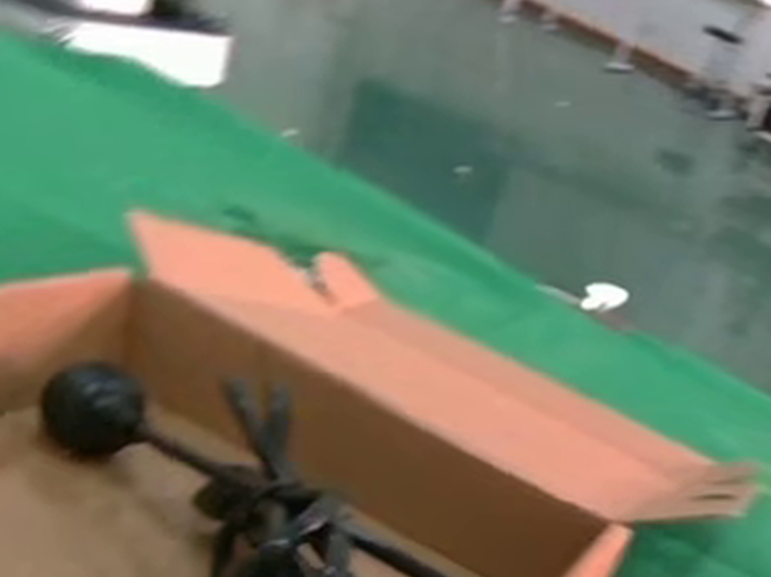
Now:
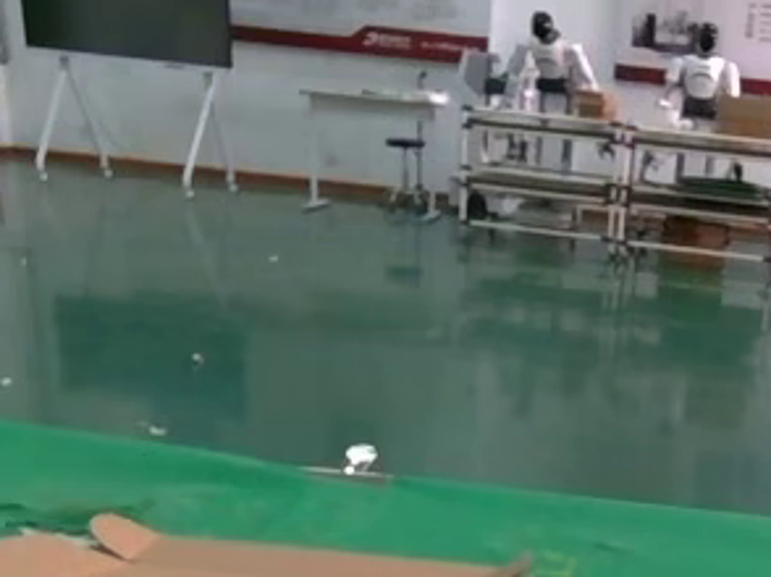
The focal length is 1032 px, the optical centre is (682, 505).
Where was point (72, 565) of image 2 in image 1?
[283, 290]
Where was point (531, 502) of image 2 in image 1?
[767, 409]
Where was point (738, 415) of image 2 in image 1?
out of view
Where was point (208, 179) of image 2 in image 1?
[528, 11]
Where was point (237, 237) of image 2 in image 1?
[535, 73]
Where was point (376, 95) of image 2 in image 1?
out of view
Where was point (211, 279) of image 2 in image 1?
[498, 104]
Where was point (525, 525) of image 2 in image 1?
[755, 431]
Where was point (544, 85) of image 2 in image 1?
out of view
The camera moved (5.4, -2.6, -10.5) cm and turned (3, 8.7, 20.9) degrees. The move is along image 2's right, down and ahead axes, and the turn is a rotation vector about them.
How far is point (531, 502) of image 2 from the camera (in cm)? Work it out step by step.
In image 1: (767, 409)
Lens distortion: small
With the camera's turn undone = (767, 409) rotated by (-3, -8.7, -20.9) degrees = (583, 466)
Parallax in x = 583 - 531 = 52 px
Pixels from centre = 583 - 682 = -99 px
Depth = (focal length * move right - pixels from centre * move ahead) / parallax = (1032 * 5.4 - (-99) * (-10.5)) / 52 = (5572.8 - 1039.5) / 52 = 4533.3 / 52 = 87.2 cm
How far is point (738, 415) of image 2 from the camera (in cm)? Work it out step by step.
In image 1: out of view, so can't triangulate
Depth ≈ 405.0 cm
